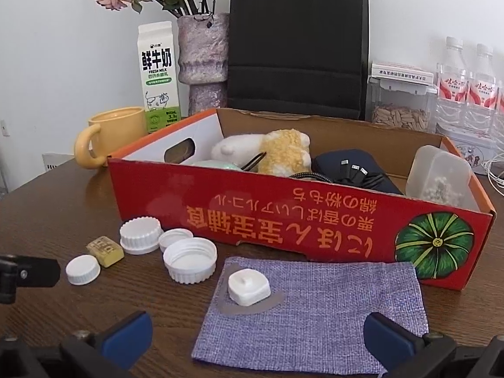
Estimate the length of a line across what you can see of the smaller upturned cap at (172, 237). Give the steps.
Actual size ≈ 2.9 cm
Endpoints: (158, 245), (187, 230)
Apparent size = √((187 − 158)² + (245 − 230)²) = 33 px
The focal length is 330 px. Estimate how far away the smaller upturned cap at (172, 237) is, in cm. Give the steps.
Distance from the camera = focal length × actual size / apparent size = 330 × 2.9 / 33 = 29.0 cm
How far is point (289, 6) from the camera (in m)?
0.464
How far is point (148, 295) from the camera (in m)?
0.228
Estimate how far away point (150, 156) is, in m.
0.331
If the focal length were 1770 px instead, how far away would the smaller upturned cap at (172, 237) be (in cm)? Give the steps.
Distance from the camera = focal length × actual size / apparent size = 1770 × 2.9 / 33 = 155.5 cm
